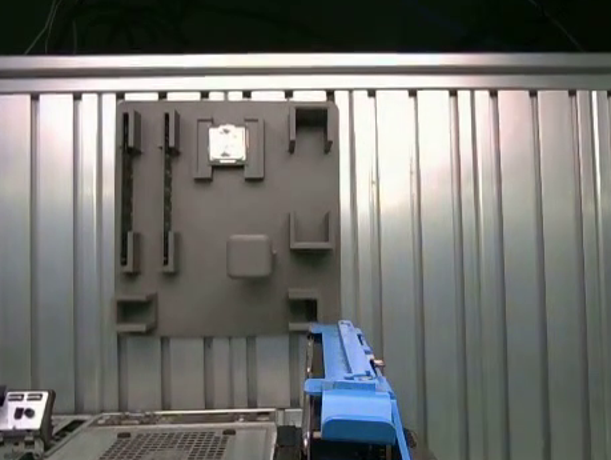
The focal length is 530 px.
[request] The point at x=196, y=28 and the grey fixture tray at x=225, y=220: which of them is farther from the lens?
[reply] point at x=196, y=28
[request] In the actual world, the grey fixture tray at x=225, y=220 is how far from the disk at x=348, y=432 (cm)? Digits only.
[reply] 38.5
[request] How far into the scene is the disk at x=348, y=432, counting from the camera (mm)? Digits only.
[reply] 116
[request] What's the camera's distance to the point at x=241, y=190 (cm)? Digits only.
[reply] 49.1
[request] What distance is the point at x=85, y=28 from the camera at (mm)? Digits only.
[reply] 1368
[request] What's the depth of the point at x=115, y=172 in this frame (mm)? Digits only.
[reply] 498
